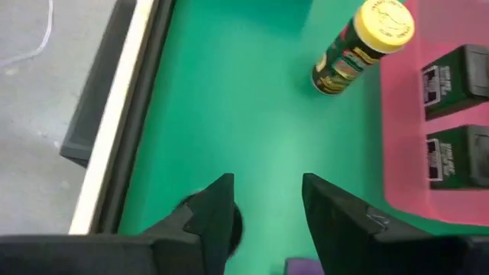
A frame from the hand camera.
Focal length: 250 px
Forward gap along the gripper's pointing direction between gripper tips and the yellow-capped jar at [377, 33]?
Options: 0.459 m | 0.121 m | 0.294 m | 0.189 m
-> 0.121 m
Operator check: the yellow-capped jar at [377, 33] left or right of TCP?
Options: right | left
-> right
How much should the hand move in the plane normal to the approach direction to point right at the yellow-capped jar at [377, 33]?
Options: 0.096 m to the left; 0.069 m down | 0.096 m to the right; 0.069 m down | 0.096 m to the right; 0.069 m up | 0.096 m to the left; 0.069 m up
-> 0.096 m to the right; 0.069 m up
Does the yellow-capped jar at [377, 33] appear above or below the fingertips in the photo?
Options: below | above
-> above
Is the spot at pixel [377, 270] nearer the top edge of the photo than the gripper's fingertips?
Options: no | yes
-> no
